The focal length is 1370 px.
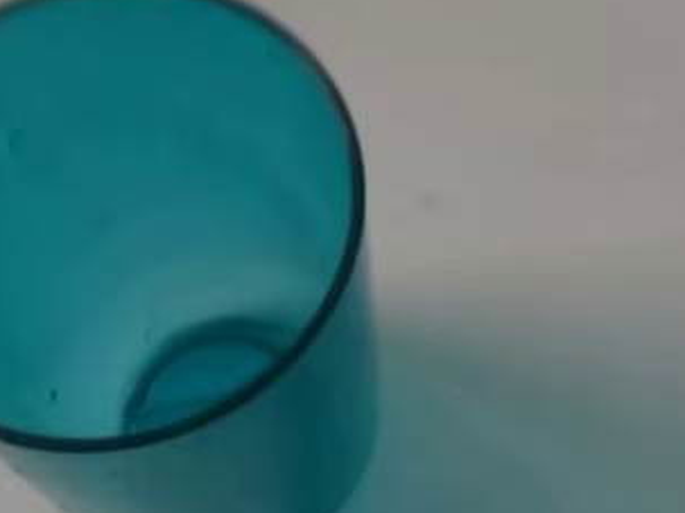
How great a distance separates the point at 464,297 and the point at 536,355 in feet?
0.07

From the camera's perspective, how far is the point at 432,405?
288 millimetres

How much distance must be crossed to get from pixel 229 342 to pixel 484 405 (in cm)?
5.5

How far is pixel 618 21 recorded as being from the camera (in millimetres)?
320

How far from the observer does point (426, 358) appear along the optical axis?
29.2 centimetres

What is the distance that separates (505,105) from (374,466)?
0.292ft

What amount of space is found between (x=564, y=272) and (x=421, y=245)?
0.03 m

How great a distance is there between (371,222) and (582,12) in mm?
71

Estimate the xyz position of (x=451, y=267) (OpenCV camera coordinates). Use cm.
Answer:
(2.4, 0.2, 30.0)

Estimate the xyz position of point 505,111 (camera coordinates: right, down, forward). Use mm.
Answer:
(37, -33, 313)

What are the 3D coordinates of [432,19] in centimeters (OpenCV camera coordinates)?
(2.1, -5.5, 32.3)

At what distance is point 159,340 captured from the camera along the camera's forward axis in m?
0.28

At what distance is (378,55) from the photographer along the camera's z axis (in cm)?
31.9

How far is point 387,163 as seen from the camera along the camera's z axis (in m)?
0.31

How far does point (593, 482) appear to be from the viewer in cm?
28.0

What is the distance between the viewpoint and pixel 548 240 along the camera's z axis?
0.30m

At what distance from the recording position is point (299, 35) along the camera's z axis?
1.059ft

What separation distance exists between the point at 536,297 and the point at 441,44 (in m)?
0.07
